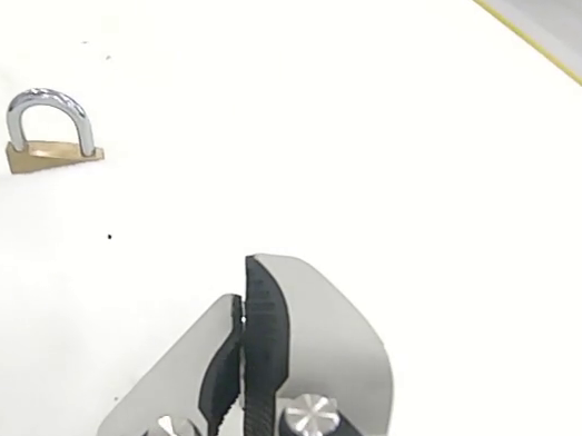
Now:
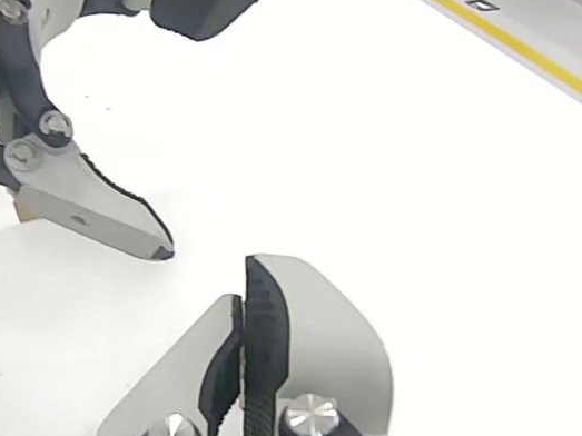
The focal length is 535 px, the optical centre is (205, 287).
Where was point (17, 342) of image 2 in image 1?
[3, 303]
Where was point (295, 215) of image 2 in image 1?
[302, 186]
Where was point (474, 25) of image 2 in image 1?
[478, 4]
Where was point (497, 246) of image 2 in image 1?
[506, 234]
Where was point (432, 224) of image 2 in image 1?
[441, 206]
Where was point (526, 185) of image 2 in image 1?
[536, 173]
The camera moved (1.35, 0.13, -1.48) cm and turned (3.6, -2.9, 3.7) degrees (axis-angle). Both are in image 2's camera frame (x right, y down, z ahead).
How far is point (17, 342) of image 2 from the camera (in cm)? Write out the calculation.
Same point in image 1: (3, 303)
Lens distortion: small
With the camera's turn undone = (3, 303) rotated by (-3.6, 2.9, -3.7) degrees = (35, 348)
Shift in x = 35 - 17 = 18 px
Pixels from centre = 35 - 205 = -170 px
Depth = (focal length * move right - pixels from centre * move ahead) / shift = (535 * 1.35 - (-170) * (-1.48)) / 18 = (722.25 - 251.6) / 18 = 470.65 / 18 = 26.1 cm
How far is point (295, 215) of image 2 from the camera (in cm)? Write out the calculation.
Same point in image 1: (302, 186)
Lens distortion: small
With the camera's turn undone = (302, 186) rotated by (-3.6, 2.9, -3.7) degrees = (323, 213)
Shift in x = 323 - 295 = 28 px
Pixels from centre = 323 - 205 = 118 px
Depth = (focal length * move right - pixels from centre * move ahead) / shift = (535 * 1.35 - 118 * (-1.48)) / 28 = (722.25 - (-174.64)) / 28 = 896.89 / 28 = 32.0 cm
